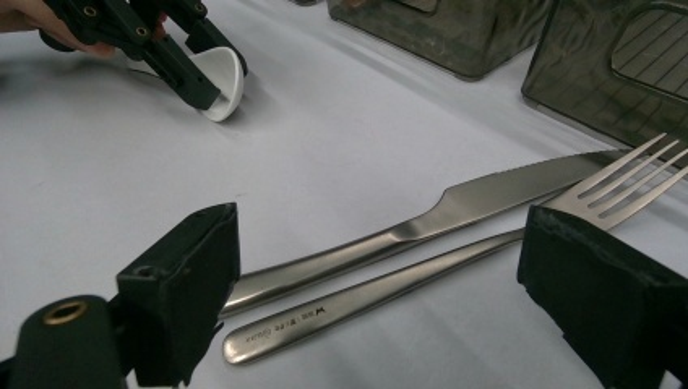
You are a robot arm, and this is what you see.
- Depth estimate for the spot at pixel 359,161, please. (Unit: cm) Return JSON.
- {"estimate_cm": 18.2}
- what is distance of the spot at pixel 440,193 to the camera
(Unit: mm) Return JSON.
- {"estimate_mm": 164}
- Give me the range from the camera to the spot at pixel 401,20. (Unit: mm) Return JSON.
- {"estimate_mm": 233}
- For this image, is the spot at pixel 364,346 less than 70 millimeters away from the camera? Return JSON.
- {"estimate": false}
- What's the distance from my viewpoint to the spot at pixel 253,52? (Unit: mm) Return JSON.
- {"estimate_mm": 267}
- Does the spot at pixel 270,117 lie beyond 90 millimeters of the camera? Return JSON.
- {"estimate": true}
